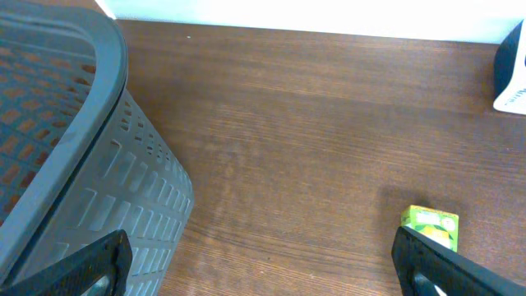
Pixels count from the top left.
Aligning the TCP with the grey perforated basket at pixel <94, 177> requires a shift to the left.
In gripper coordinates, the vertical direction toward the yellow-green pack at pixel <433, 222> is down.
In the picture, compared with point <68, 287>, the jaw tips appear higher.
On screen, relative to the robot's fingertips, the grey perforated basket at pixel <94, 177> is higher.
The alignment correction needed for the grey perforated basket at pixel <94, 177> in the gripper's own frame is 0.110 m left and 0.021 m down.
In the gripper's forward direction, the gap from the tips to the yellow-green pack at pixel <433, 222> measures 0.177 m.
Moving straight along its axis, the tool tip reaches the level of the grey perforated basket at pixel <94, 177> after 0.076 m.
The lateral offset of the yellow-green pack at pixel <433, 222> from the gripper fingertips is 0.205 m right.
